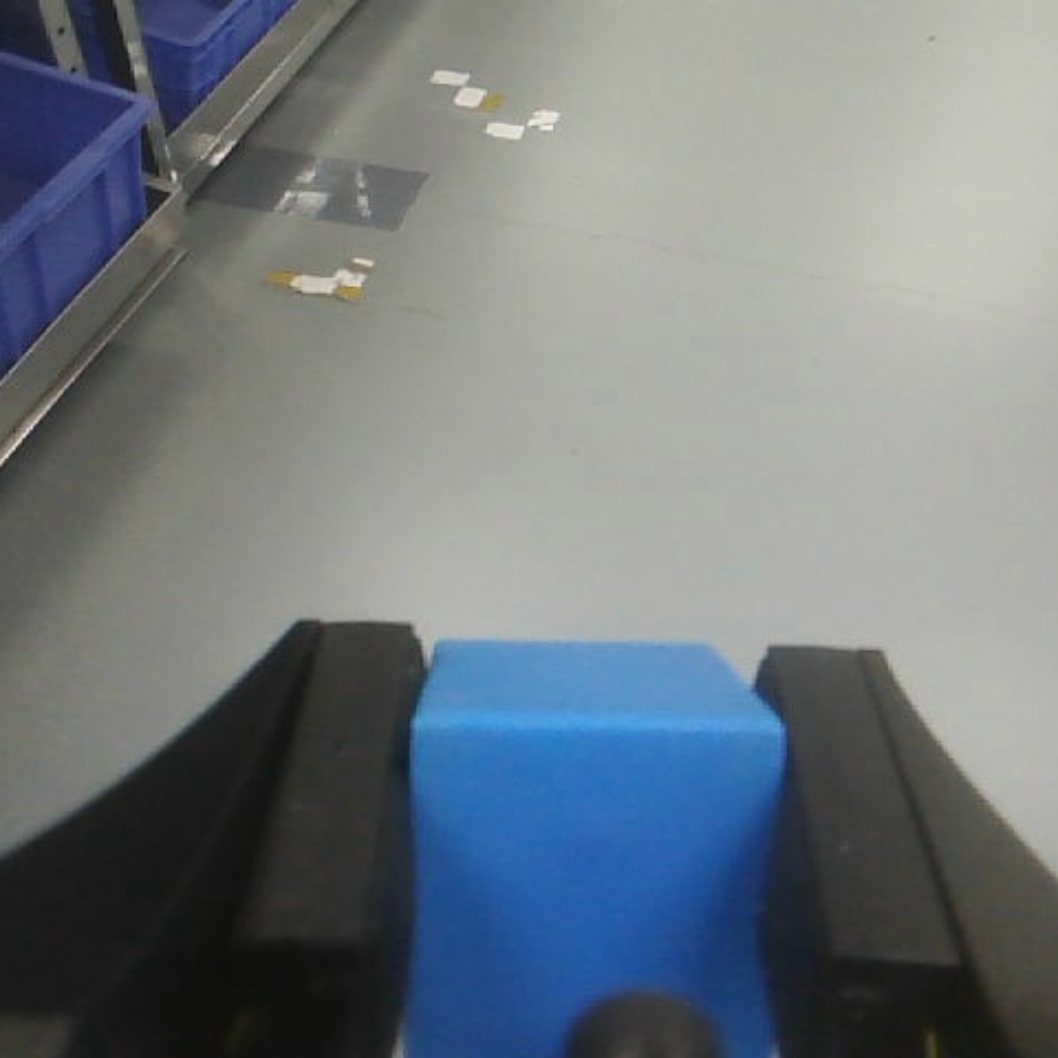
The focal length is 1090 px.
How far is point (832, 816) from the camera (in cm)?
9.5
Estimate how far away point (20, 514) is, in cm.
131.6
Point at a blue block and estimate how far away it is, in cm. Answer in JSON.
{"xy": [596, 838], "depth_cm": 10.8}
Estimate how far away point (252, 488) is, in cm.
135.6
